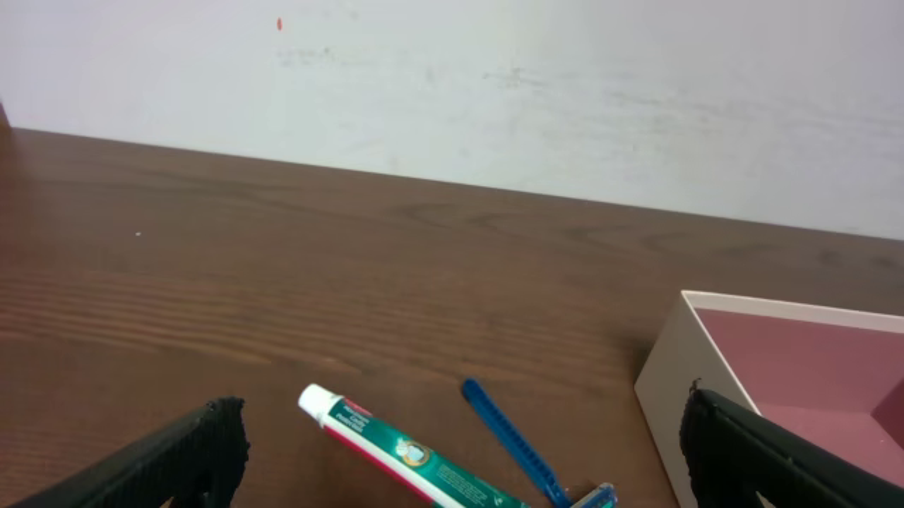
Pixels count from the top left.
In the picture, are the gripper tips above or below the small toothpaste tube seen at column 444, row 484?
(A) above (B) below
A
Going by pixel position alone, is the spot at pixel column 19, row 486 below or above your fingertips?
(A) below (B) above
A
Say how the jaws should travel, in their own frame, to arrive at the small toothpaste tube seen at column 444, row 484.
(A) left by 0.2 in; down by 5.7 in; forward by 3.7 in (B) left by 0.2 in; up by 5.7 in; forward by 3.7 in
A
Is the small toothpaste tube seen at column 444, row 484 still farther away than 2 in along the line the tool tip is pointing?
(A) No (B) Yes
B
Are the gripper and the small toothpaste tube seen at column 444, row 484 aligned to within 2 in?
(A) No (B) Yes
A
